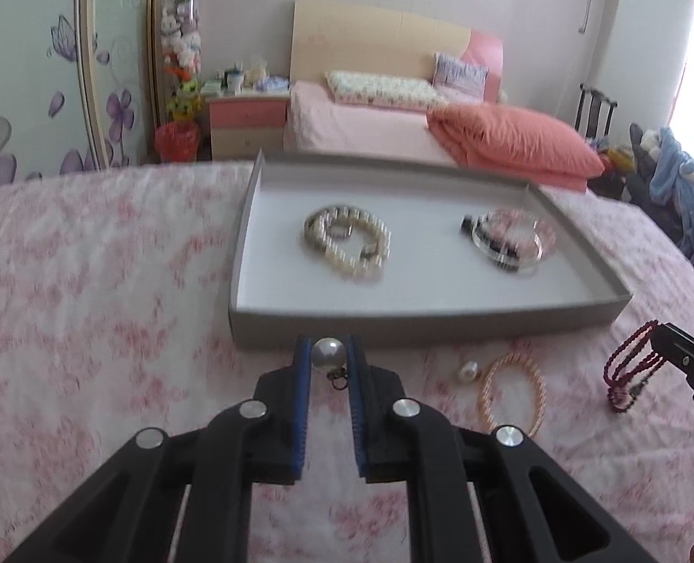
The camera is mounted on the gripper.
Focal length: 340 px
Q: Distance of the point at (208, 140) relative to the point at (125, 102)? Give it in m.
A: Approximately 0.6 m.
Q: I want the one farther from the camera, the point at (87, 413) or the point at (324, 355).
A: The point at (87, 413).
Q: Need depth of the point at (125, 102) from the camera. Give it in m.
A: Approximately 1.3 m.
